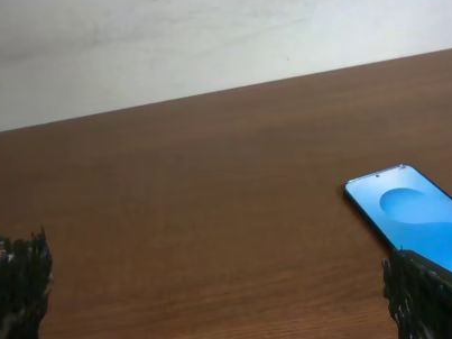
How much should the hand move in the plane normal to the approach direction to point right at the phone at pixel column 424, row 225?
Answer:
6.5 in right; 4.9 in down
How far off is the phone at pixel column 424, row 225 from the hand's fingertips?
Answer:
10.4 in
